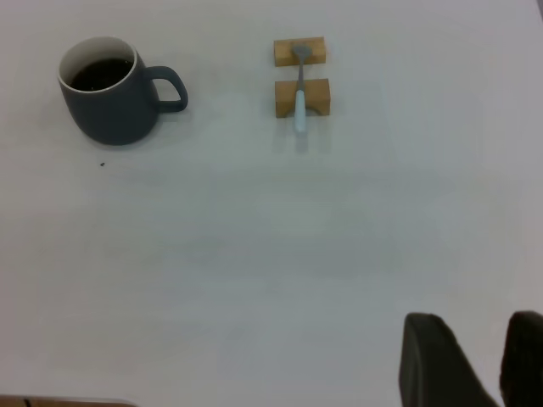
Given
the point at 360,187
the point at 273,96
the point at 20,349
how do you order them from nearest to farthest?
the point at 20,349
the point at 360,187
the point at 273,96

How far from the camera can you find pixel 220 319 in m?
0.476

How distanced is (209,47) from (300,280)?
12.75 inches

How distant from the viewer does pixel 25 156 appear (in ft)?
1.863

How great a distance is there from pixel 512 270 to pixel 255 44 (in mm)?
390

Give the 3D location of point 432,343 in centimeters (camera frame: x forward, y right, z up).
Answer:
(10.5, 3.3, -2.7)

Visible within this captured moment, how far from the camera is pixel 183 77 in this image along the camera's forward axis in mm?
619

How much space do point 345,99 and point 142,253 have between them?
287mm

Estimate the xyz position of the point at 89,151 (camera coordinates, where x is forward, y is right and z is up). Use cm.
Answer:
(57.0, -19.5, 6.3)

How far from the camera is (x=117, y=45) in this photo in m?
0.541

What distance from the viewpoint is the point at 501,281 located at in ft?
1.604

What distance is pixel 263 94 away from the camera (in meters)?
0.605

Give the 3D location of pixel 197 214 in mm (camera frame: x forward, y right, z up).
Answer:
(529, -72, -7)

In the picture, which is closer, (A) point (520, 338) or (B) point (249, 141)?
(A) point (520, 338)

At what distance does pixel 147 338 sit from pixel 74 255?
4.55 inches

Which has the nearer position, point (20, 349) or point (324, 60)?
point (20, 349)

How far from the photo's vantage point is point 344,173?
55.0 cm

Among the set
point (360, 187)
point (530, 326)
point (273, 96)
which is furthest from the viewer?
point (273, 96)

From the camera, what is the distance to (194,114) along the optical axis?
0.592 metres

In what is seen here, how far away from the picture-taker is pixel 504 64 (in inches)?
24.45

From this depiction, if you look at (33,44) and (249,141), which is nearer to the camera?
(249,141)

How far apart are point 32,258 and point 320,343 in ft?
0.952

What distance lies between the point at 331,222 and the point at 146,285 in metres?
0.192
